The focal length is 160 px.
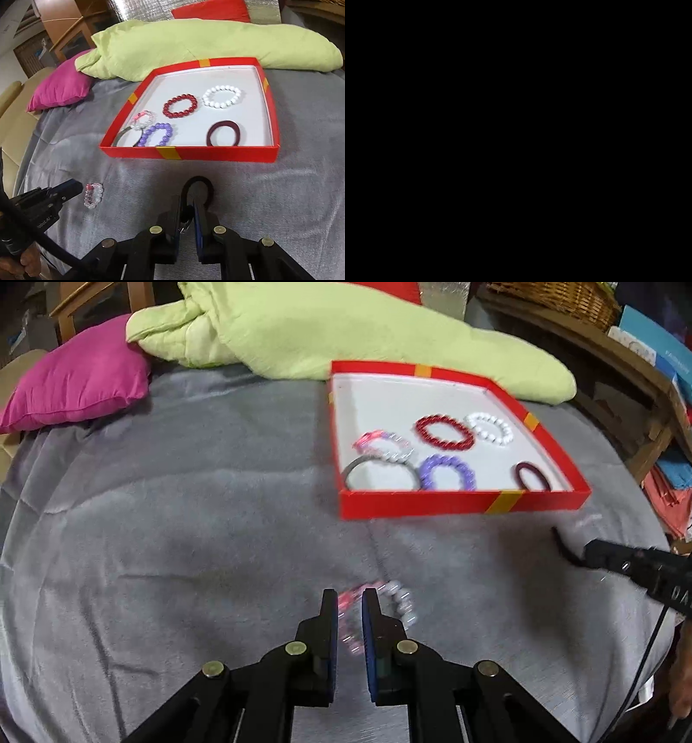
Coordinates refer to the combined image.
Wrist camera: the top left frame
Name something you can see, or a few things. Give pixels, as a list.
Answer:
- black hair tie (200, 183)

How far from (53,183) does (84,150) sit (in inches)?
4.75

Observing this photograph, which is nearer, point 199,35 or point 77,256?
point 77,256

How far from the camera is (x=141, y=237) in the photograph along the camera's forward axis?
6.5cm

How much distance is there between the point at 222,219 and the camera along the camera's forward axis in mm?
131

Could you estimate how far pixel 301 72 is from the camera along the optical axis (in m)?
0.258

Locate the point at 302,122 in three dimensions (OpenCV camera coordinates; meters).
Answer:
(0.191, -0.034, 0.172)

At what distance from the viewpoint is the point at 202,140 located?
204 millimetres

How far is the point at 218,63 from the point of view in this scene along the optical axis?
32.8cm

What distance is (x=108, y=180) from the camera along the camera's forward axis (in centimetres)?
22.4

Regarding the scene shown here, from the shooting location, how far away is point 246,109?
0.214 m

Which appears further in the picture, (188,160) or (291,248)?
(188,160)

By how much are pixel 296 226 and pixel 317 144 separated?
117 mm

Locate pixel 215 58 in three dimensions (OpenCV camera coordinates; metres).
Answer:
(0.096, -0.196, 0.322)

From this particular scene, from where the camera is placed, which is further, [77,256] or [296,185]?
[77,256]

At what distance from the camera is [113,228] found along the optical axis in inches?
6.53

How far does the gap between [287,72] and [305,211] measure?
325mm

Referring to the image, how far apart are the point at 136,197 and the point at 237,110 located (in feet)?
0.620
